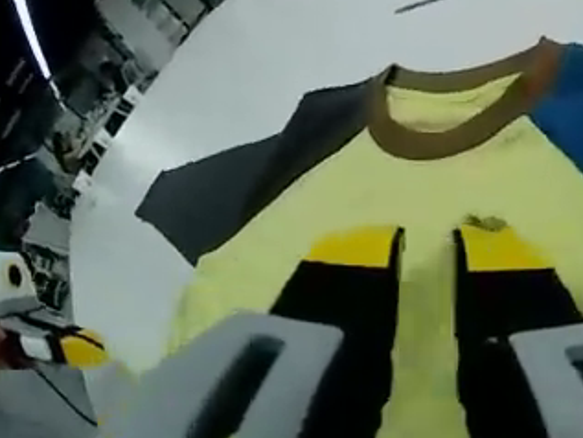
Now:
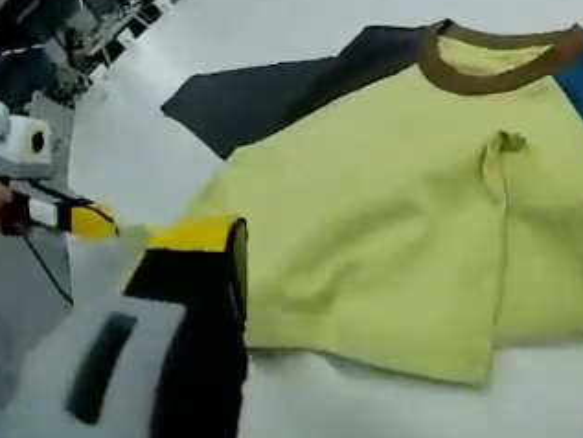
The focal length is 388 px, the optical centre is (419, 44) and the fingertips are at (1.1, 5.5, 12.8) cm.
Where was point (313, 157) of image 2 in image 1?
[275, 260]
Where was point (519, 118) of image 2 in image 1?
[494, 178]
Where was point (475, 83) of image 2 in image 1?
[435, 142]
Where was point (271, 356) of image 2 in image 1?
out of view
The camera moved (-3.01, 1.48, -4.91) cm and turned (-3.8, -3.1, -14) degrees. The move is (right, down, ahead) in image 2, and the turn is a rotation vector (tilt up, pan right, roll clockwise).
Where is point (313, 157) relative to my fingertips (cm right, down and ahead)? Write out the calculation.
In image 1: (275, 260)
Lens distortion: too large to triangulate
Depth ~ 27.0 cm
Right of the camera ~ -7.8 cm
Down from the camera ~ 8.3 cm
From the fingertips = (right, down, depth) - fingertips = (-7.8, 8.3, 27.0) - (1.1, 5.5, 12.8) = (-8.9, 2.8, 14.2) cm
If I closed now, would that point be between the fingertips? no
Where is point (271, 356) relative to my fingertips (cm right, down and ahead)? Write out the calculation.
In image 1: out of view, so can't triangulate
Depth ~ 14.8 cm
Right of the camera ~ -8.1 cm
Down from the camera ~ 16.9 cm
From the fingertips = (right, down, depth) - fingertips = (-8.1, 16.9, 14.8) - (1.1, 5.5, 12.8) = (-9.2, 11.4, 2.0) cm
If I closed now, would that point be between the fingertips? no
